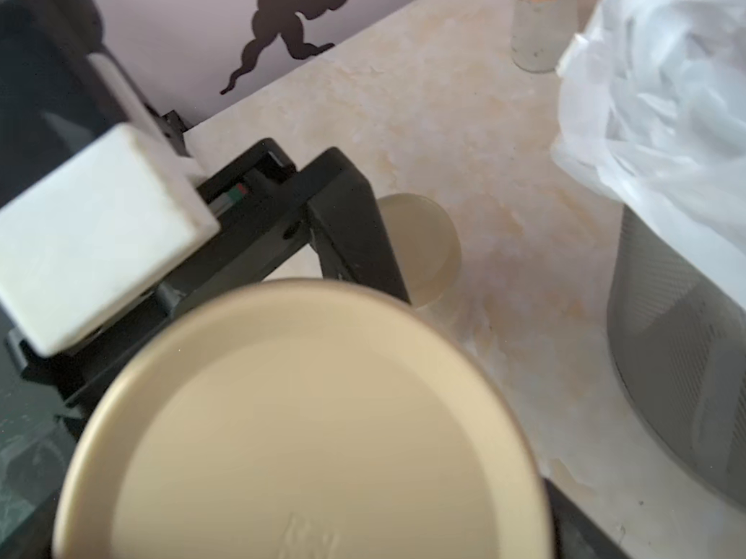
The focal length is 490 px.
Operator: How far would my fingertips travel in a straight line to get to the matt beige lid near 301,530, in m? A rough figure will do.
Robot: The fingertips are 0.02 m from the matt beige lid near 301,530.
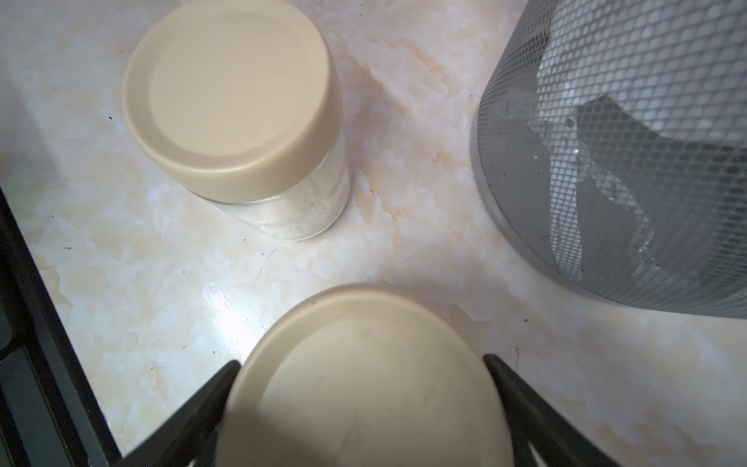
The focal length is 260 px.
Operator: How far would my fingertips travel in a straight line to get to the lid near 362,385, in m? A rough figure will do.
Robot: The fingertips are 0.03 m from the lid near 362,385.
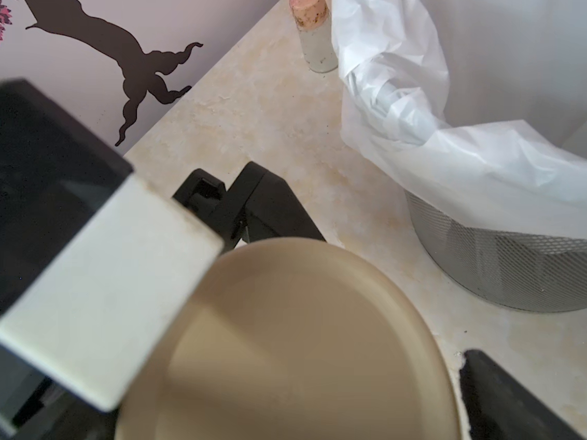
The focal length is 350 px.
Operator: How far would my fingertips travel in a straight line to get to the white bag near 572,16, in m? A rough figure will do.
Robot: The fingertips are 0.31 m from the white bag near 572,16.
